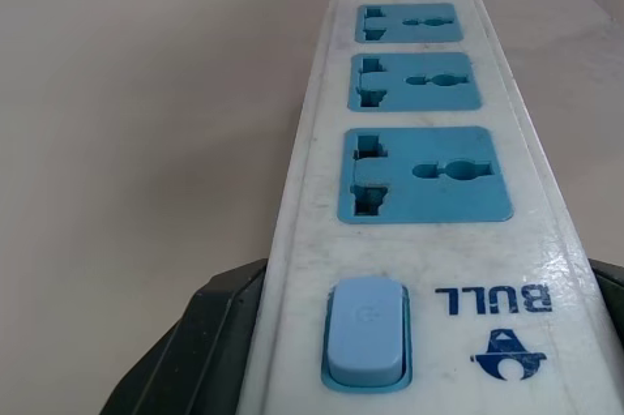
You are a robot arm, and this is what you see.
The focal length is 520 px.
what depth is the blue switch at [366, 341] at
Round it. Tell me briefly.
That's 7 cm.
Could you tell me whether the blue switch at [366, 341] would fit into a gap 2.7 cm wide? (yes/no)
Yes.
